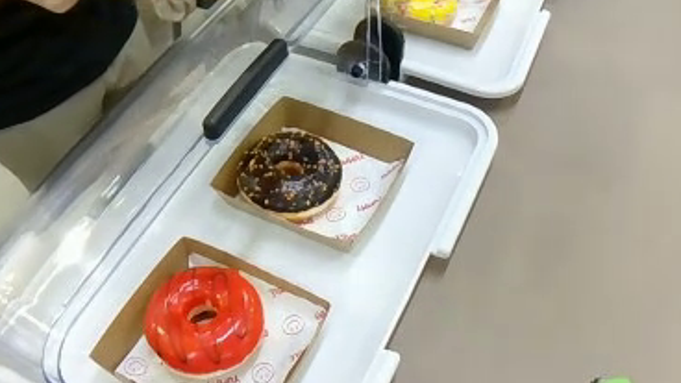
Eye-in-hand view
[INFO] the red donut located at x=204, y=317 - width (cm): 8.9
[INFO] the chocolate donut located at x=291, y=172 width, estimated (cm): 9.1
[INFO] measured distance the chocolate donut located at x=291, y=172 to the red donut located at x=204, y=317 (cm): 15.8
